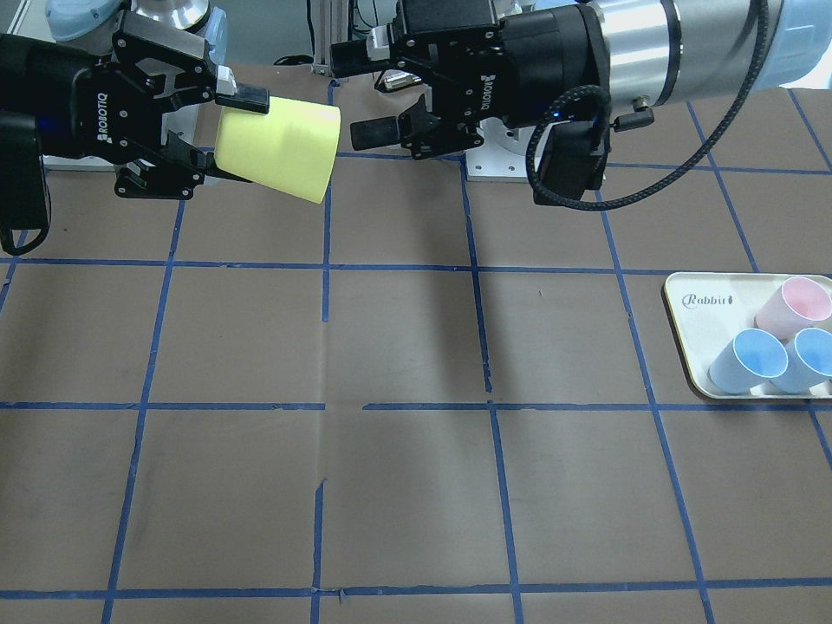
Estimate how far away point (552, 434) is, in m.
0.847
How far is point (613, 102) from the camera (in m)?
0.409
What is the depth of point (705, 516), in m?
0.803
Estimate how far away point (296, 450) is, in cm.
82.1
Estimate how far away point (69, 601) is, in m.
0.715
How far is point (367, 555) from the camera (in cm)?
75.6
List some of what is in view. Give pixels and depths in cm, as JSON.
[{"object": "cream rabbit tray", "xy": [707, 310], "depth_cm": 95.4}, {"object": "pink plastic cup", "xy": [799, 304], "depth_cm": 92.0}]
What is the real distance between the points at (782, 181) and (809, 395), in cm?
44.2
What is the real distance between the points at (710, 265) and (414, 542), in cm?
67.1
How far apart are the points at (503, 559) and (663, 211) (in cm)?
66.8
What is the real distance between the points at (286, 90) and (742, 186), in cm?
86.6
